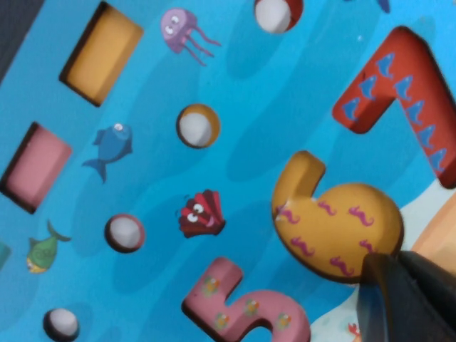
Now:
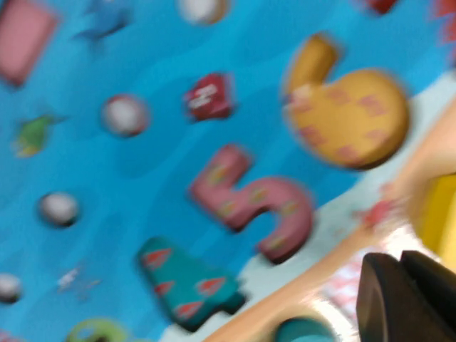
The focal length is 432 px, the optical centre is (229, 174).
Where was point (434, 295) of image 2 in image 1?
on the gripper
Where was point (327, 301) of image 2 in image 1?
out of view
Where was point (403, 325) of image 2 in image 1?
on the gripper
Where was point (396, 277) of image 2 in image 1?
on the gripper
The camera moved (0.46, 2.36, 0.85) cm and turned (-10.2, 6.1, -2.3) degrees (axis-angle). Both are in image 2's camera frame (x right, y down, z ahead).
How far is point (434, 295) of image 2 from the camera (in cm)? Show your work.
Match in image 1: it moves with the camera, so can't triangulate
Depth by eye ≈ 9.3 cm
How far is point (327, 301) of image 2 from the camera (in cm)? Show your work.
Match in image 1: out of view, so can't triangulate
Depth by eye ≈ 13.6 cm
